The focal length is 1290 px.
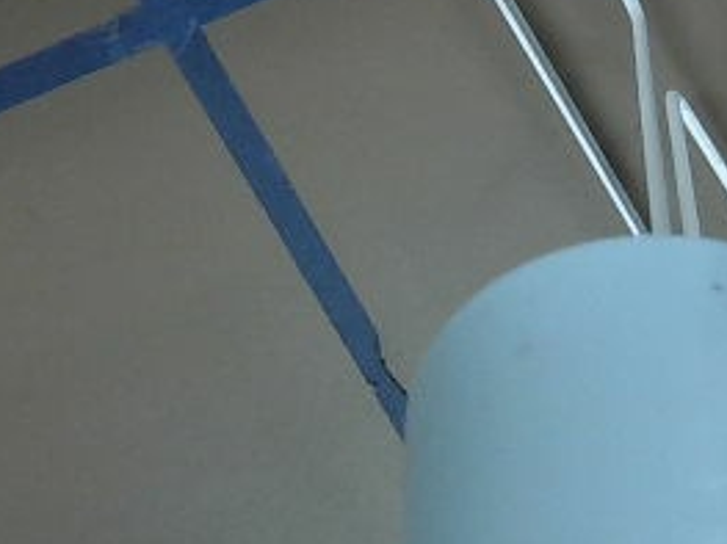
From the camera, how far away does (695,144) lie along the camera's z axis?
31.9cm

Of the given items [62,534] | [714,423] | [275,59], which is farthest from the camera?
[62,534]

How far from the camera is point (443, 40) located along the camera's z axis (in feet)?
1.037

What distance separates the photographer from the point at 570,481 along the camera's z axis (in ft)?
0.457

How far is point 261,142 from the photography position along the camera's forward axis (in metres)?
0.334

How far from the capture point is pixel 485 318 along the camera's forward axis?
0.528ft

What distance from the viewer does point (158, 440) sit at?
0.384 m

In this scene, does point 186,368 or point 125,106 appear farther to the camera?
point 186,368

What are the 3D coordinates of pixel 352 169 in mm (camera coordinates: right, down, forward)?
(-3, -26, 336)

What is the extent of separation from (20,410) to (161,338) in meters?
0.049

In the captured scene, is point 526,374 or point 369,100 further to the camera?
point 369,100

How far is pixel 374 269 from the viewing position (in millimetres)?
349

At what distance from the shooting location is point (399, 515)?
1.279 ft

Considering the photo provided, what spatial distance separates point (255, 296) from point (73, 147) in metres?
0.060

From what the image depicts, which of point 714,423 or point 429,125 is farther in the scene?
point 429,125

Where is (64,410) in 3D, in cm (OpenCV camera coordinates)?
(-8.3, 3.9, 38.1)

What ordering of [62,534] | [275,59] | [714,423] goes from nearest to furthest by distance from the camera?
1. [714,423]
2. [275,59]
3. [62,534]

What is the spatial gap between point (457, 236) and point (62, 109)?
104 millimetres

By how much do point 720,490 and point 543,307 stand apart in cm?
3.2

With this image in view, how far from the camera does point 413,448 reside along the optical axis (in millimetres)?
170

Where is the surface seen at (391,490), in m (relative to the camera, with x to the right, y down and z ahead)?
(0.008, 0.065, 0.385)

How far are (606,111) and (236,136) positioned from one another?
0.094m
